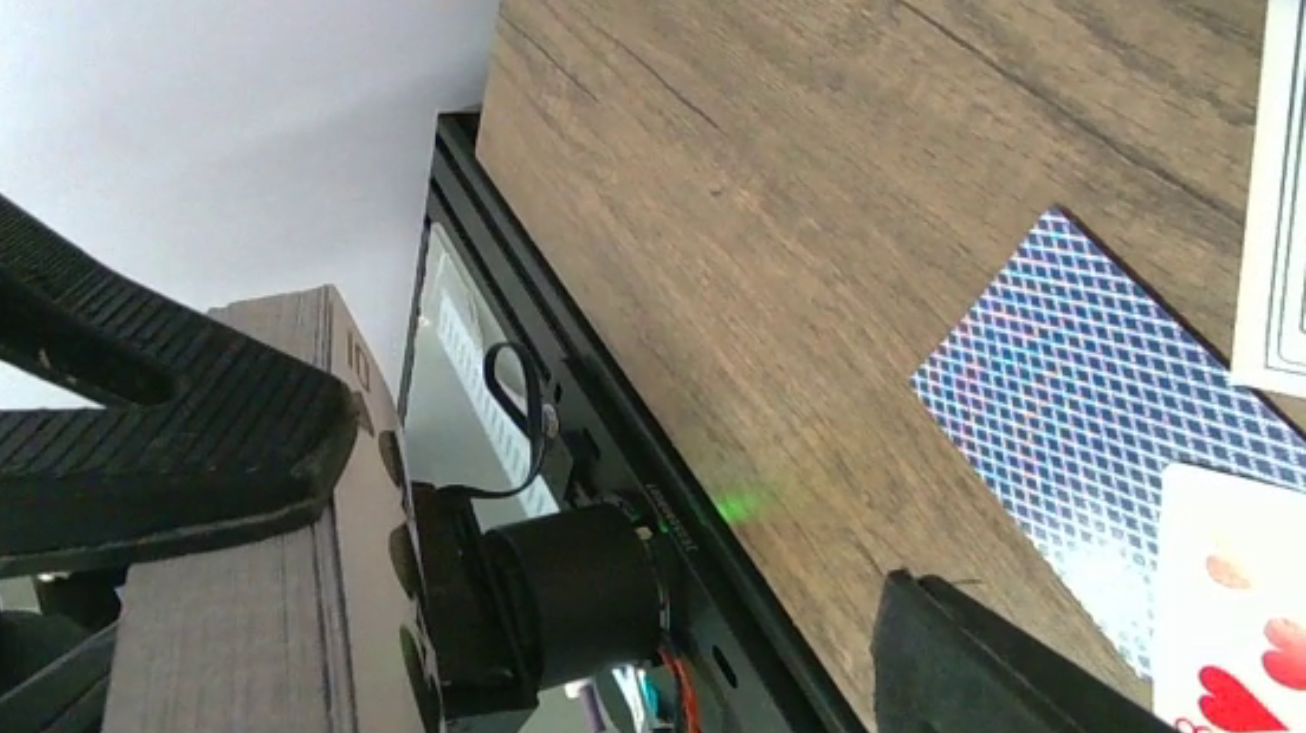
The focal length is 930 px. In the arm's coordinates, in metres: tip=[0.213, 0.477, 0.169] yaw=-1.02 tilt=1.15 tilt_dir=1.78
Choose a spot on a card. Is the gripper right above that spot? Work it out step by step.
Card: pixel (1229, 592)
Where the gripper would land: right of the picture
Gap right in the picture ≈ -0.017 m
Gap up in the picture ≈ -0.033 m
Picture right, in the arm's axes = (cos(yaw), sin(yaw)) = (cos(-1.02), sin(-1.02)) = (0.523, -0.852)
Picture up, in the arm's axes = (-sin(yaw), cos(yaw)) = (0.852, 0.523)
Move = gap right × picture right + gap up × picture up = -0.017 × (0.523, -0.852) + (-0.033) × (0.852, 0.523) = (-0.037, -0.003) m
Goal = tip + move = (0.213, 0.477) + (-0.037, -0.003) = (0.176, 0.474) m
Length of the move = √((-0.037)² + (-0.003)²) = 0.037 m
Lined up (within 0.02 m)? 0.037 ≥ 0.02, so no
